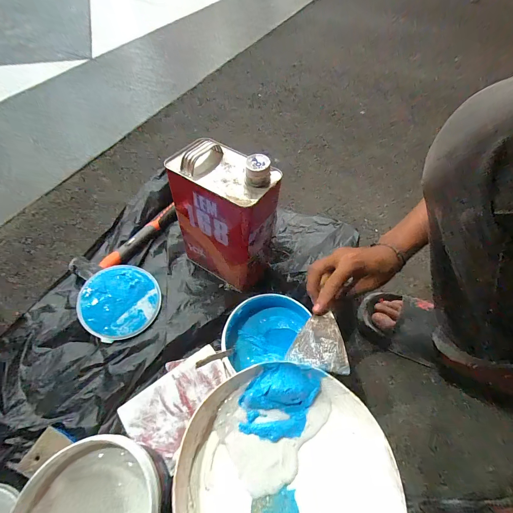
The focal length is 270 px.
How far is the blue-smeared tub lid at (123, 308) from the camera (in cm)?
52.4
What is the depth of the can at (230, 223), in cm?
51.0
